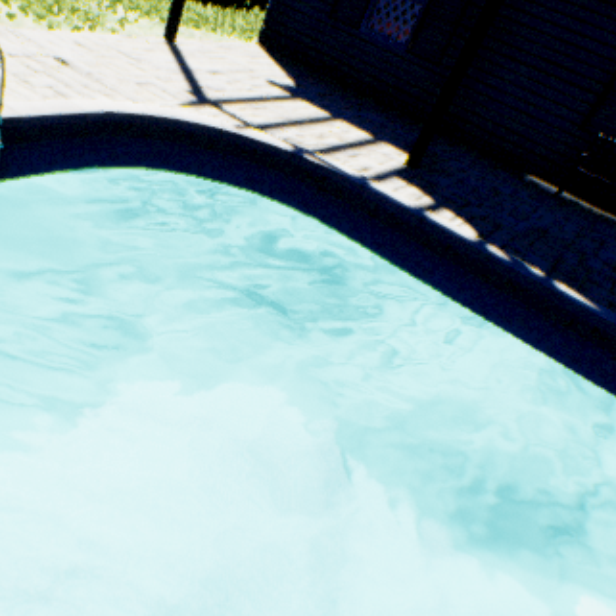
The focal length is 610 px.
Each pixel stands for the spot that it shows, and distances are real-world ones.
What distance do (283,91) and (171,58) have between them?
1911 millimetres

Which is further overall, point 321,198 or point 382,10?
point 382,10

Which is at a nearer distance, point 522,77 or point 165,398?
point 165,398

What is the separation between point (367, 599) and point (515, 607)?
5.67ft

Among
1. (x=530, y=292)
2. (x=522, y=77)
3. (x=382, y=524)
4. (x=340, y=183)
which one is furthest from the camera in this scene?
(x=522, y=77)

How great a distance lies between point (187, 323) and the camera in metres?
8.38

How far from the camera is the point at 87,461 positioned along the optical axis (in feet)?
18.9

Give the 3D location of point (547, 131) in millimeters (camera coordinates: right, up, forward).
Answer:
(3942, 2962, 11356)

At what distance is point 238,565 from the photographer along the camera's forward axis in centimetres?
555

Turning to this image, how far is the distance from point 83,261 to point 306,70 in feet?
23.2

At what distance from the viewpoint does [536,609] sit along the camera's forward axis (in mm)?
6658

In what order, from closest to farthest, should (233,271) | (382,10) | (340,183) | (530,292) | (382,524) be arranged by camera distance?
(382,524) < (530,292) < (340,183) < (233,271) < (382,10)

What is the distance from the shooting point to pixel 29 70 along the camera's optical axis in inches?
270

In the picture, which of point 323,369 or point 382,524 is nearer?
point 382,524

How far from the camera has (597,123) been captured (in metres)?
11.0

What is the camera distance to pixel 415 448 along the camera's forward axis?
8108mm

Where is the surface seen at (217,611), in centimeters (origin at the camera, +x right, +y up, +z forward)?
(-79, -261, 508)

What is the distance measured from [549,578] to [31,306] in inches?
268

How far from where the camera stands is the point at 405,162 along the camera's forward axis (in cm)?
928

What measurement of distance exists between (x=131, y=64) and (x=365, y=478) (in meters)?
6.41

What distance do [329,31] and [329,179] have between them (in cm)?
602

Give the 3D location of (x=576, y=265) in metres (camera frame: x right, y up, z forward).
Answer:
(3.22, 0.50, 8.21)

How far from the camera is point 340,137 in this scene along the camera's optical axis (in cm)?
930
